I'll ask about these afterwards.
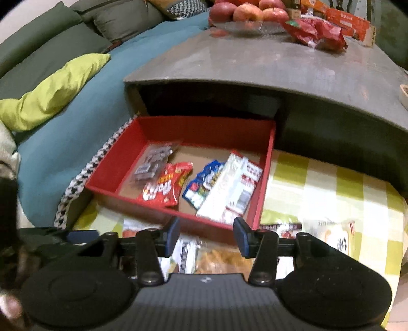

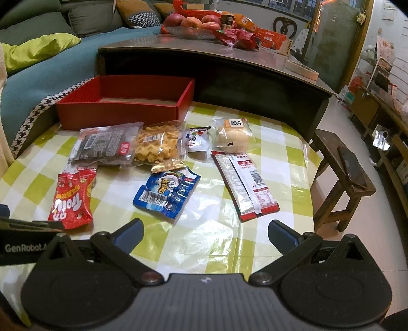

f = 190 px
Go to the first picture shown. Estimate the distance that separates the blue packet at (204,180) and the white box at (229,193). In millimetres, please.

about 52 millimetres

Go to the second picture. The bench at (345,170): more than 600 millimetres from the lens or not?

no

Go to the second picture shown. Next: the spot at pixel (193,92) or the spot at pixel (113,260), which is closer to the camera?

the spot at pixel (113,260)

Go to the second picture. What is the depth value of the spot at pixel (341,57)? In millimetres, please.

about 1866 millimetres

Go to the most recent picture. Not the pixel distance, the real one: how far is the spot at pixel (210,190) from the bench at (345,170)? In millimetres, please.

about 409 millimetres

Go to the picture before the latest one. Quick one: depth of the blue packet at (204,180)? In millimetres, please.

about 308 millimetres

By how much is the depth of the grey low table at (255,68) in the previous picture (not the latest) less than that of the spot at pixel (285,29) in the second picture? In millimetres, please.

2444 millimetres

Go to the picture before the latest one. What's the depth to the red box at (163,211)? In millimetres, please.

about 227 millimetres

